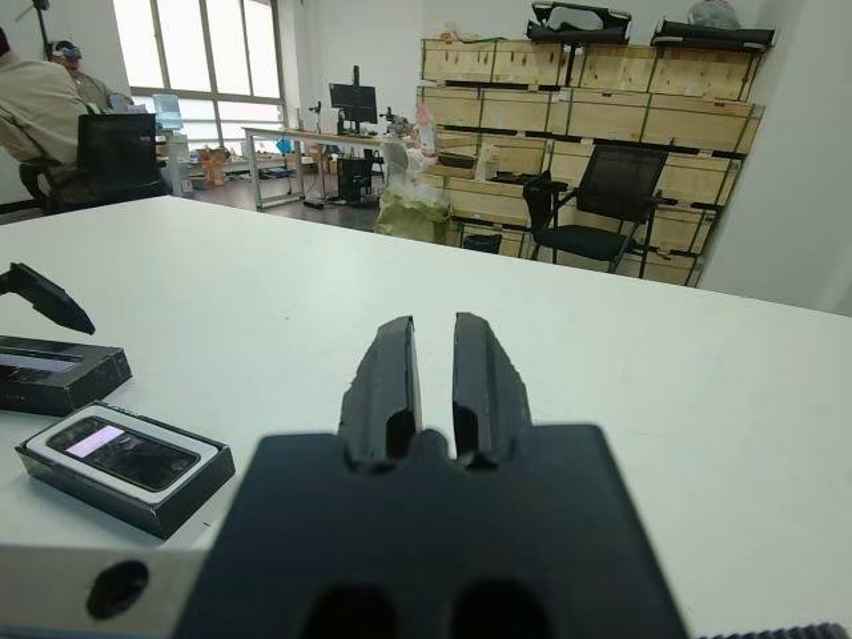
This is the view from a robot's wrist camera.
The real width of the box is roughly 54 mm.
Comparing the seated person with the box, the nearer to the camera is the box.
